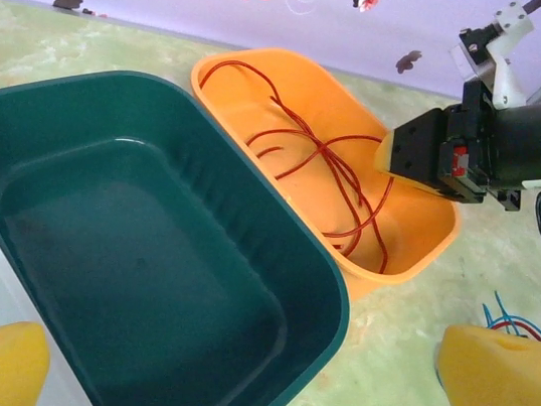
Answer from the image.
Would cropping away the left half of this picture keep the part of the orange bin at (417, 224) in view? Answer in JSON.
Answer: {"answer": "yes"}
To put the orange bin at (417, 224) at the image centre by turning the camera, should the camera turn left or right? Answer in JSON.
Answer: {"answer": "right"}
